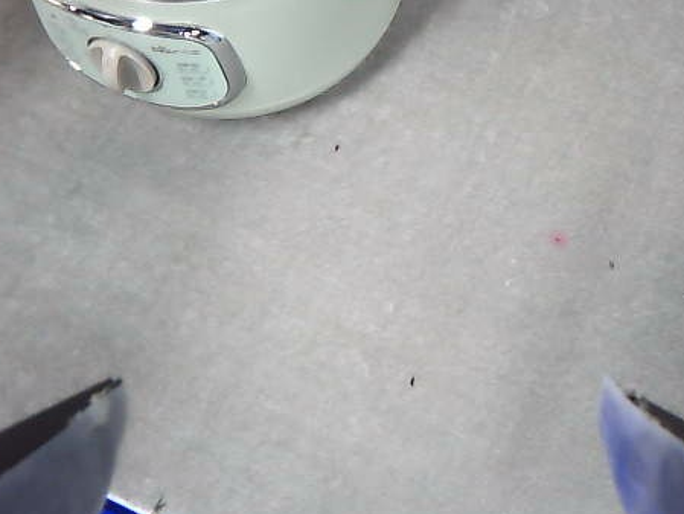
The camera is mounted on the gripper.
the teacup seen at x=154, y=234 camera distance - No teacup in this image
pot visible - Yes
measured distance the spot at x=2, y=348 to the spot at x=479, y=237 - 0.307 m
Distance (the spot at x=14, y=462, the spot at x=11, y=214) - 0.412 m
